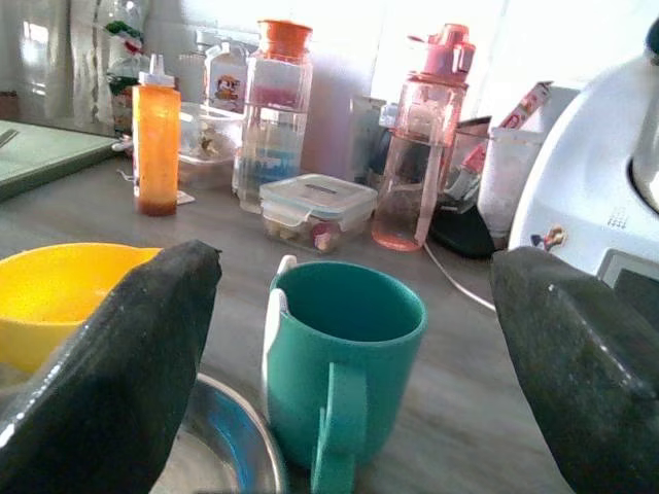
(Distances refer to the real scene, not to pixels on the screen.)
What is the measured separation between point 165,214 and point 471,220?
1.293 ft

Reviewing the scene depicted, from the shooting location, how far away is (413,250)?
54.6 cm

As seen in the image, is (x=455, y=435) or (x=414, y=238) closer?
(x=455, y=435)

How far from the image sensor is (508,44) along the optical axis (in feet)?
1.963

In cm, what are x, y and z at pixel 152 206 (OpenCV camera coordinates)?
(-21.9, -4.4, 51.2)

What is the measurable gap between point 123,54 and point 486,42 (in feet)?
2.170

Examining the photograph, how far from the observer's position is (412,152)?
51.7cm

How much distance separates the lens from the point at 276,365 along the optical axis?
20.0 centimetres

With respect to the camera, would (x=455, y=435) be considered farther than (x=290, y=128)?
No

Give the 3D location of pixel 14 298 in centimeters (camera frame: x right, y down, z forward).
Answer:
(-19.6, 3.5, 25.8)

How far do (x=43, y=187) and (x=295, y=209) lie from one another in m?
0.356

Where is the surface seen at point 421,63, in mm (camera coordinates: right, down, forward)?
(104, -207, 483)

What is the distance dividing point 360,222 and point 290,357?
35.5cm

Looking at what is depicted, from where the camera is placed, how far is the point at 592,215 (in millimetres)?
385

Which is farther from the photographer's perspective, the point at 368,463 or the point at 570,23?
the point at 570,23

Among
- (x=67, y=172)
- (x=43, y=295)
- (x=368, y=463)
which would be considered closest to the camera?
(x=368, y=463)

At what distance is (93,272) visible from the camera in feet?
0.966

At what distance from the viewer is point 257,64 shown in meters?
0.536

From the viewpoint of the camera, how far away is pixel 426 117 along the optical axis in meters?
0.499

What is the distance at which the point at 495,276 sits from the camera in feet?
0.310

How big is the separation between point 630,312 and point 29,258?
318 mm

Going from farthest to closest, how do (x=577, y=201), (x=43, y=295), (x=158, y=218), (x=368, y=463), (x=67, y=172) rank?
(x=67, y=172)
(x=158, y=218)
(x=577, y=201)
(x=43, y=295)
(x=368, y=463)

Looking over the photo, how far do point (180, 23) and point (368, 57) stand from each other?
421mm
